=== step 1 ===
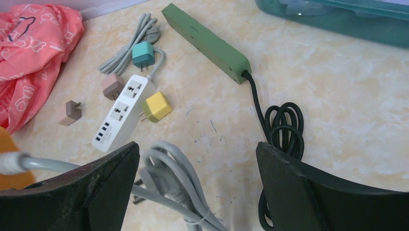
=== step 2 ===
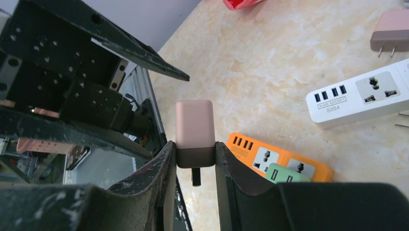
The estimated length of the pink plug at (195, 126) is 5.9 cm.
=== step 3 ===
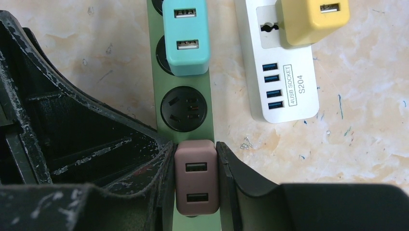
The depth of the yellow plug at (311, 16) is 12.3 cm.
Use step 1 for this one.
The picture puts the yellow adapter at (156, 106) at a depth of 36.9 cm.
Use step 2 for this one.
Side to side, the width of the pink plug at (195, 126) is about 2.6 cm.
